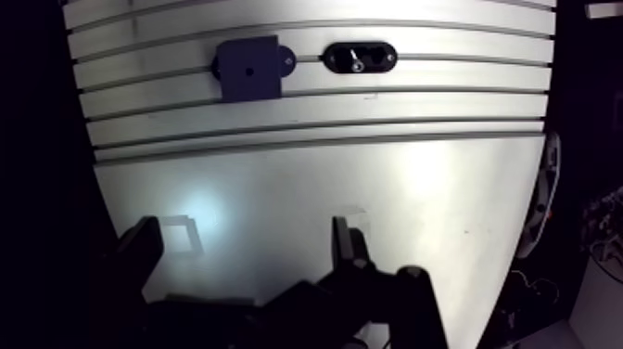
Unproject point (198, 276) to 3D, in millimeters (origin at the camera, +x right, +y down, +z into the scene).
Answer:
(-207, 175, 639)

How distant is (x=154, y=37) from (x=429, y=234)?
1.847 ft

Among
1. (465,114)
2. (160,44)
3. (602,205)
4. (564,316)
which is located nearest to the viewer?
(160,44)

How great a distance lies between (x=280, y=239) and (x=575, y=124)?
1858 mm

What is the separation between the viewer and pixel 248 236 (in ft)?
1.97

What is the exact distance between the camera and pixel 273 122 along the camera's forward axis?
20.50 inches

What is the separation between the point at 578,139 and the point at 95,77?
2204 millimetres

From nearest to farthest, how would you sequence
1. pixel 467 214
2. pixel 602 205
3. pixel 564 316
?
pixel 467 214
pixel 602 205
pixel 564 316

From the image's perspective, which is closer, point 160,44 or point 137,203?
point 160,44

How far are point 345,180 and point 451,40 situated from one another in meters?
0.28

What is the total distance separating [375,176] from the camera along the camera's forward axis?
0.56 metres

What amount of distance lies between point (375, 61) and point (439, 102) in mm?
137

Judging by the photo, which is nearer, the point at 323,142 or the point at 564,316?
the point at 323,142

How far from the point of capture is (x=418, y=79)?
0.50 metres

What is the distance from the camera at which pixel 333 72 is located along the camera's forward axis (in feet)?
1.57

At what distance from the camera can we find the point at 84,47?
43.8 centimetres

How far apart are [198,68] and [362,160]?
283 millimetres

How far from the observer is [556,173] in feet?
1.82

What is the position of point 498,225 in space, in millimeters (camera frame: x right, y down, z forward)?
(372, 80, 620)

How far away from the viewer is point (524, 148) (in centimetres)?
54.5

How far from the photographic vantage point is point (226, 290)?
66.0 centimetres

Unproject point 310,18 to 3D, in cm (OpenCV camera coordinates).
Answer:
(0.3, -22.7, 44.9)

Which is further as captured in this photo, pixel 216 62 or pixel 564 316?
pixel 564 316
